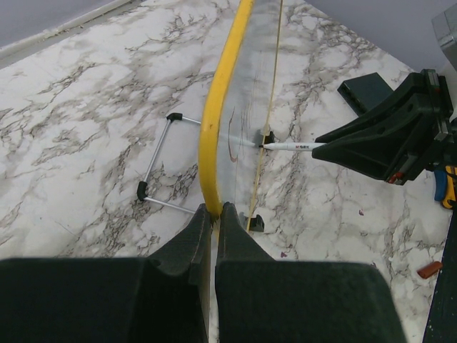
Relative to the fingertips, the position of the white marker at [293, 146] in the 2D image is higher.
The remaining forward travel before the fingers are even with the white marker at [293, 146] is 0.156 meters.
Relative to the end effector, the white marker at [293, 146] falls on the right.
